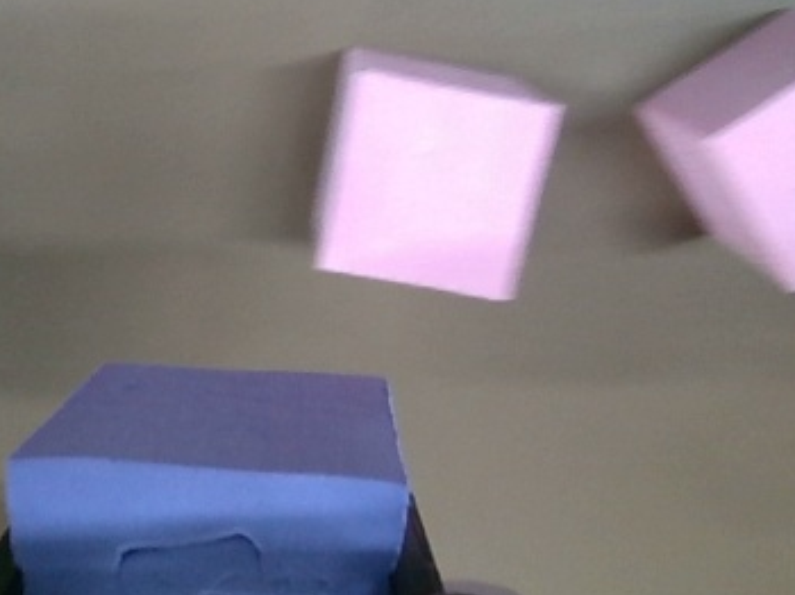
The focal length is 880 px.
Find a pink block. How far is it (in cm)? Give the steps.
Pixel: (439, 153)
Endpoints: (327, 157), (540, 194)
Apparent span = √((540 - 327)² + (194 - 157)²) = 216 px
Physical span ≈ 6.5 cm
Depth = focal length × physical span / apparent span = 880 × 6.5 / 216 = 26.5 cm
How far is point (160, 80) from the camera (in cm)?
31.8
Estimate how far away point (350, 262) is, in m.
0.273
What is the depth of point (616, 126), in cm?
31.8
